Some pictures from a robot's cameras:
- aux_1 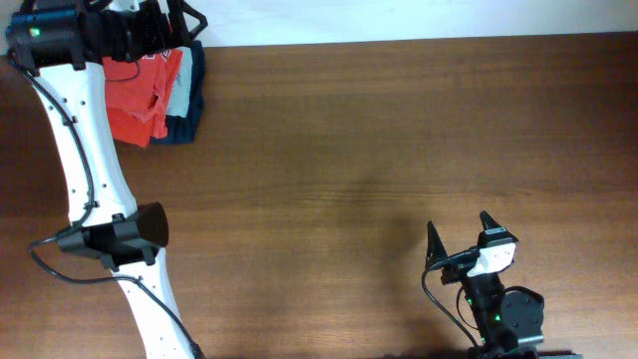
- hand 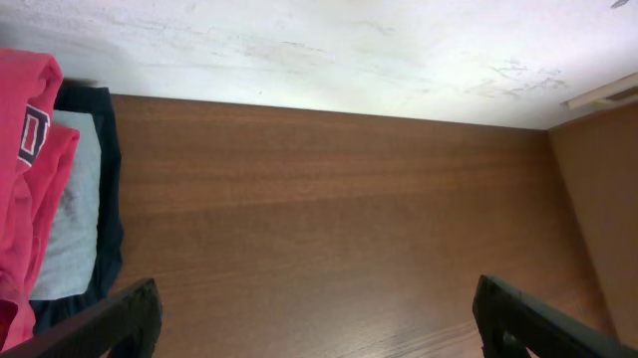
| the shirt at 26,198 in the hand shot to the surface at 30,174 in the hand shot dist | 20 mm |
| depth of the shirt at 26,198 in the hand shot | 235 mm |
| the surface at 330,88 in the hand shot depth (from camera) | 477 mm |
